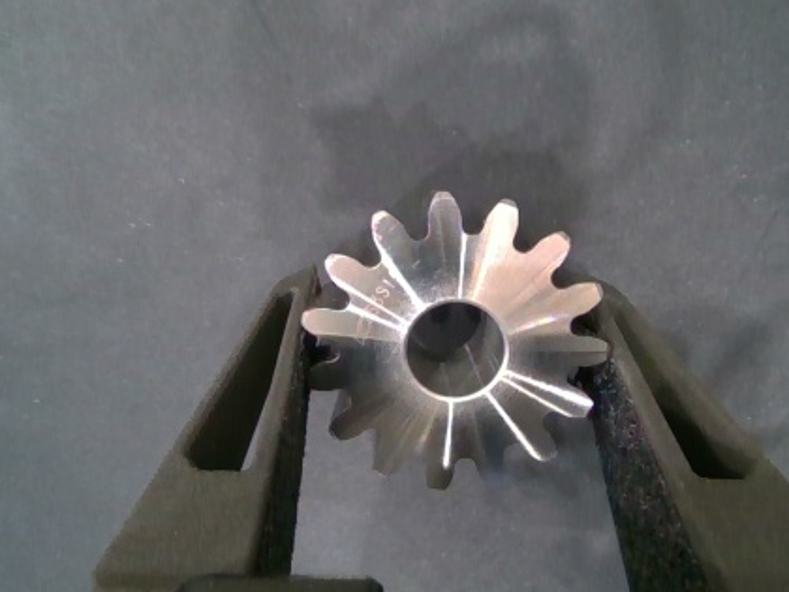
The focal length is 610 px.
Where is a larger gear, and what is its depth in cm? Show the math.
Location: (487, 388)
Edge pixels: (428, 234), (491, 463)
Size in pixels = √((491 − 428)² + (463 − 234)²) = 238 px
Actual size ≈ 4.0 cm
Depth = focal length × actual size / size in pixels = 610 × 4.0 / 238 = 10.3 cm
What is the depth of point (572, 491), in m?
0.169
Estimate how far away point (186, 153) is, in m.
0.149
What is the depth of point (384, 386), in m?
0.101
